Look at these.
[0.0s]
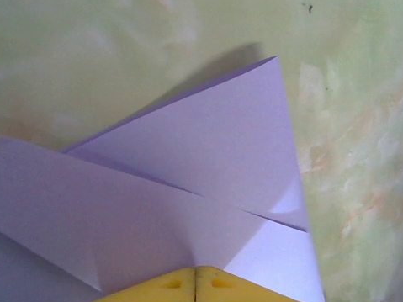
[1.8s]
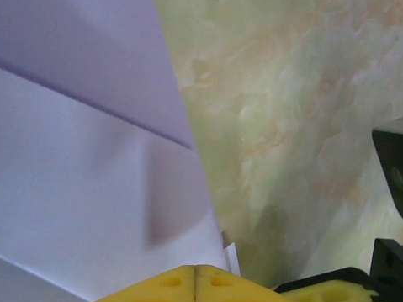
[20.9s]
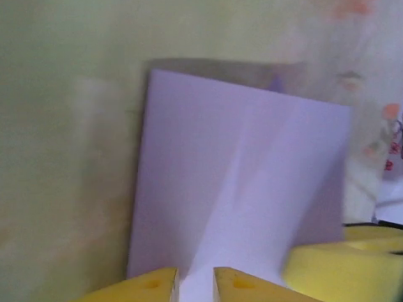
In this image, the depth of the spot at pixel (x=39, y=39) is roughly 57 mm.
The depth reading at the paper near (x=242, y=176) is 111 mm.
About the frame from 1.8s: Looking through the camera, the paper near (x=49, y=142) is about 77 mm away.
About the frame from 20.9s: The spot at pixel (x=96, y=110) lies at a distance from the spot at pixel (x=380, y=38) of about 276 mm.
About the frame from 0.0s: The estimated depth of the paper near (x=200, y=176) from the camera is 89 mm.
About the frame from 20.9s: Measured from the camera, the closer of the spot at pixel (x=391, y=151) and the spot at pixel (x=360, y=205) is the spot at pixel (x=360, y=205).
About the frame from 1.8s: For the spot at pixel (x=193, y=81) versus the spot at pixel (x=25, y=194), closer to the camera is the spot at pixel (x=25, y=194).
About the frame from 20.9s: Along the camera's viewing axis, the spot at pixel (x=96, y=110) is 70 mm out.
